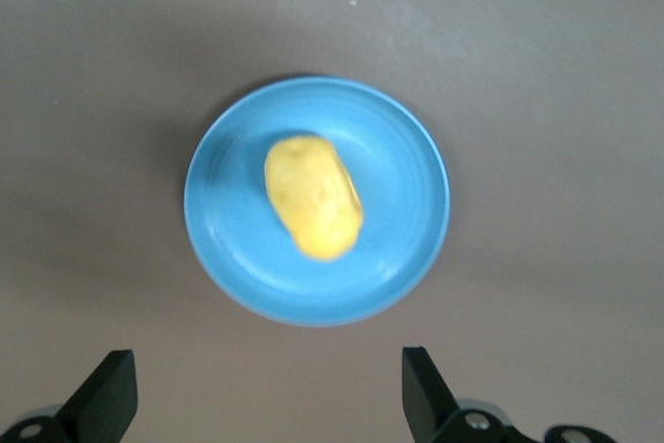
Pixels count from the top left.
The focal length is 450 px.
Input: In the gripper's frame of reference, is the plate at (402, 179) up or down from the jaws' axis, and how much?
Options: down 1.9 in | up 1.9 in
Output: up 1.9 in
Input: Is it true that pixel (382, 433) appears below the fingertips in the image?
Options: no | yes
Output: yes
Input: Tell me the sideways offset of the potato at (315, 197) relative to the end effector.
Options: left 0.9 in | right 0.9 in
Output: right 0.9 in
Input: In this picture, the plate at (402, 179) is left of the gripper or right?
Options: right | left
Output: right
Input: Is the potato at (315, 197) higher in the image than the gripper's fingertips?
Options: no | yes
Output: yes
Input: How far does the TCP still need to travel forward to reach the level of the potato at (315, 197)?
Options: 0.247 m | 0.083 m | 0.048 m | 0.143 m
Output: 0.143 m
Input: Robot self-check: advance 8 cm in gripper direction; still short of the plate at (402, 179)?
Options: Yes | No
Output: Yes
